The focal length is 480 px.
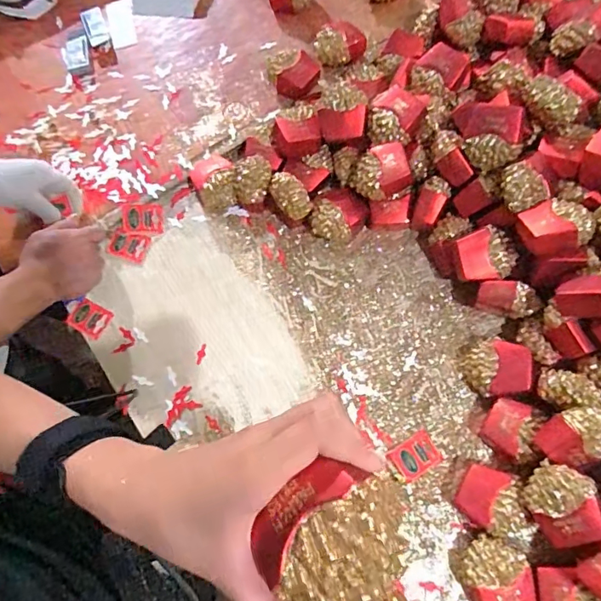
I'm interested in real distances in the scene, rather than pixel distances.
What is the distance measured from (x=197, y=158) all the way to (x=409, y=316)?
0.414 metres

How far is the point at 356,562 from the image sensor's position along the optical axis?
225 mm

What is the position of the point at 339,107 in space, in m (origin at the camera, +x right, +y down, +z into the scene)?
(0.056, -0.278, 0.692)

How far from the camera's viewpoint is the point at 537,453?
22.65 inches

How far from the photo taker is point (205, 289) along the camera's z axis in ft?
2.315

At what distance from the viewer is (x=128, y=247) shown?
73.2cm

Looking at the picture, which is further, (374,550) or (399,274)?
(399,274)

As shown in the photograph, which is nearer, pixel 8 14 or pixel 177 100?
pixel 177 100

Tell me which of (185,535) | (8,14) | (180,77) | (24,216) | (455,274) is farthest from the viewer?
(8,14)

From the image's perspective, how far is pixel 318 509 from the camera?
0.234 m

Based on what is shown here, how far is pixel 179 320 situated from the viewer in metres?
0.695

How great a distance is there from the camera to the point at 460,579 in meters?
0.553

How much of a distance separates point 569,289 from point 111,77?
2.657 ft

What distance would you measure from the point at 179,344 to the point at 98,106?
456mm

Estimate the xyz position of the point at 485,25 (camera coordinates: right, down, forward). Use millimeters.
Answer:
(292, -435, 758)

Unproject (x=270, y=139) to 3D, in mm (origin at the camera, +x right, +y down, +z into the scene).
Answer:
(-46, -244, 727)

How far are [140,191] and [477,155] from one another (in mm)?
503

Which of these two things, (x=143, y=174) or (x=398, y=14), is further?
(x=398, y=14)

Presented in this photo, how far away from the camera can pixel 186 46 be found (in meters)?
0.857

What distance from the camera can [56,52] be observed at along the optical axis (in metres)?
0.874

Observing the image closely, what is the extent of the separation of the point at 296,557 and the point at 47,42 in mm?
1006

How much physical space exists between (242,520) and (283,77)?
711 millimetres

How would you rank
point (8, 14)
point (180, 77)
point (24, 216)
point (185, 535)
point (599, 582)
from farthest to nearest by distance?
point (8, 14), point (180, 77), point (24, 216), point (599, 582), point (185, 535)
